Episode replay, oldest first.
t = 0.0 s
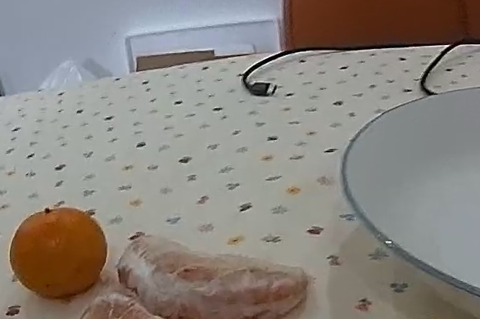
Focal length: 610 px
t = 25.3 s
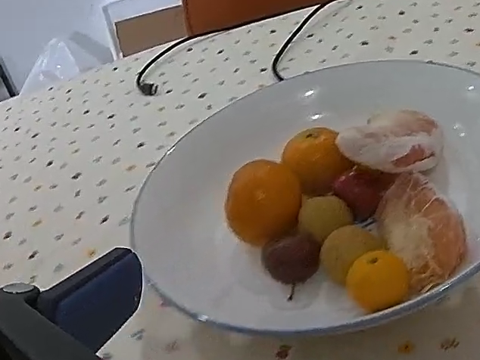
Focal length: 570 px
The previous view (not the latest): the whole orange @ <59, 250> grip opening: 1.8 in
